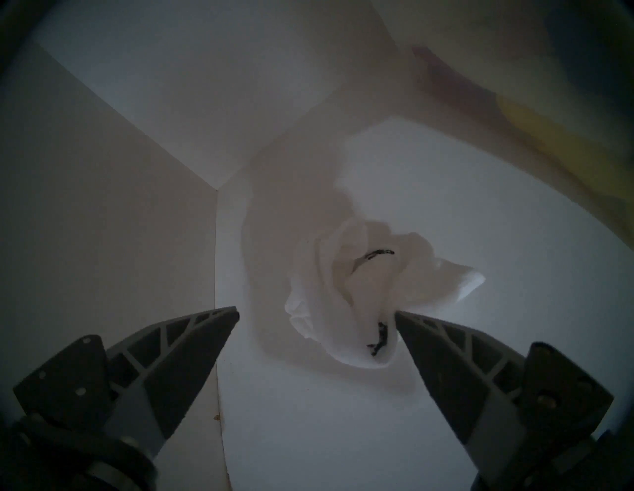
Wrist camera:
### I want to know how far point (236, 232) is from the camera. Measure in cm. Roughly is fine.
approx. 35 cm

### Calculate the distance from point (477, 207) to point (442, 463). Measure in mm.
approx. 169 mm

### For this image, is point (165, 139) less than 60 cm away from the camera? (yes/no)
yes

